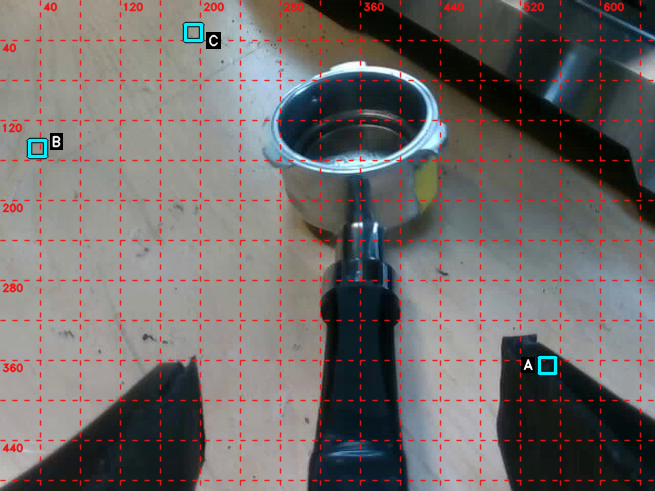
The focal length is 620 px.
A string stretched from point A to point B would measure 23.8 cm.
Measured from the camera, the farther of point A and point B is point B.
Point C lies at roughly 31.3 cm from the camera.
